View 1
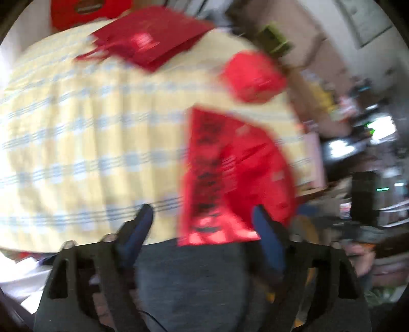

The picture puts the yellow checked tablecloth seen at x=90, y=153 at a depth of 13.8 cm.
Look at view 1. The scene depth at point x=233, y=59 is 20.2 cm.
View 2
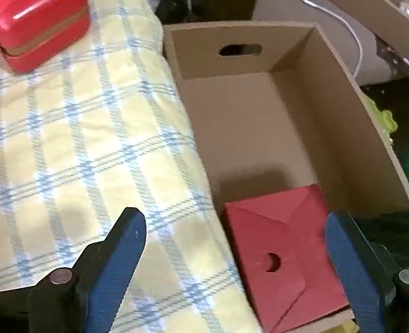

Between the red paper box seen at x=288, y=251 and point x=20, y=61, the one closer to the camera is point x=20, y=61.
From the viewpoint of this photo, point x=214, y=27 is 37.6 cm away.
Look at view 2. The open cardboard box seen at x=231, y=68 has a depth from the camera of 46.3 cm.
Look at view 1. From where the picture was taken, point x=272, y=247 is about 7.6 cm away.
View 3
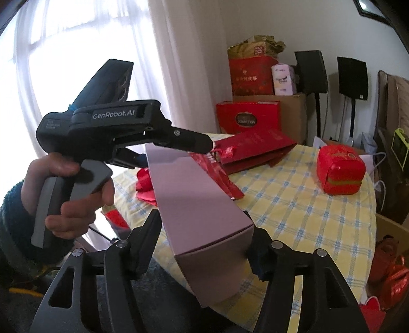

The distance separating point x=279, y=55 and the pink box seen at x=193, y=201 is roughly 112.8 cm.
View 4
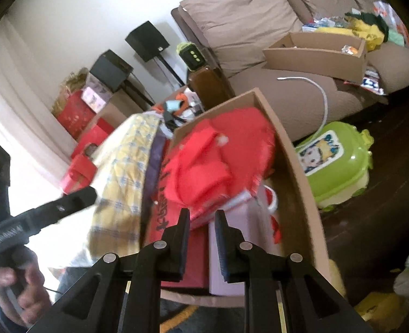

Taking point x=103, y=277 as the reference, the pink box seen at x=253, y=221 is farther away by 9.9 cm.
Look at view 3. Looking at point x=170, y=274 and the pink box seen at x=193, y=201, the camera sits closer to the pink box seen at x=193, y=201.
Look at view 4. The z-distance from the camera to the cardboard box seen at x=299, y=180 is 16.3 cm.
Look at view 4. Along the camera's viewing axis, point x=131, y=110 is 86.8 cm out.
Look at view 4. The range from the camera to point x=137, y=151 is 31.7 cm.
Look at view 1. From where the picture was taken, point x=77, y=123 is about 13.8 cm away.
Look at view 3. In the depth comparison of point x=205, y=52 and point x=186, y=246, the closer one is point x=186, y=246.
